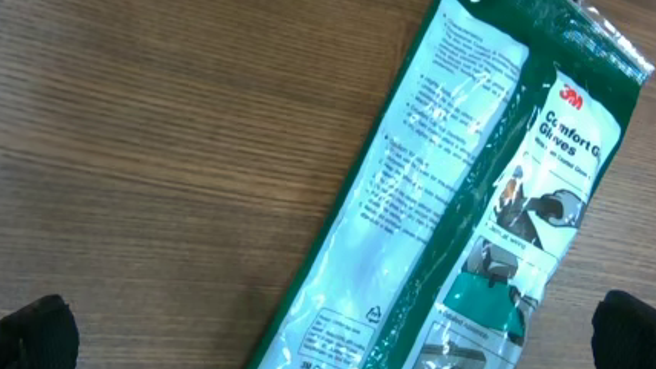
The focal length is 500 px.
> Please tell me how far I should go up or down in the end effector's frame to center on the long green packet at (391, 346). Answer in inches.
4.3 in down
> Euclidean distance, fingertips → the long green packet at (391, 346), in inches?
about 5.7 in
